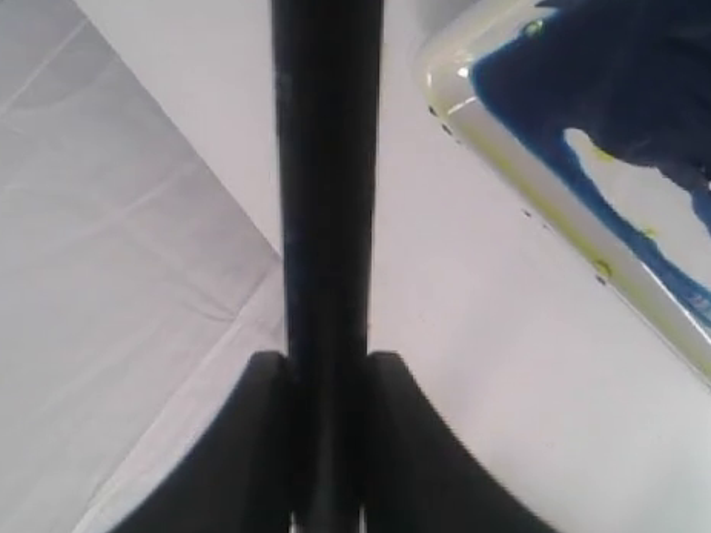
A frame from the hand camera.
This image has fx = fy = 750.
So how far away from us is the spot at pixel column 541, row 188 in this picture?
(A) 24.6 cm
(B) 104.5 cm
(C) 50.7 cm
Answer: (A)
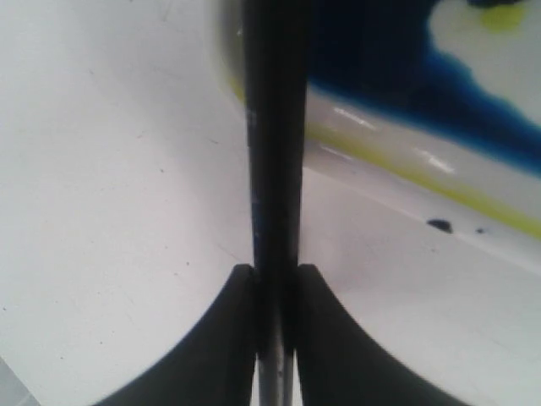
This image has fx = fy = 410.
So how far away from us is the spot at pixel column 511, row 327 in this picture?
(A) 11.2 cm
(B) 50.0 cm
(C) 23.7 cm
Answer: (A)
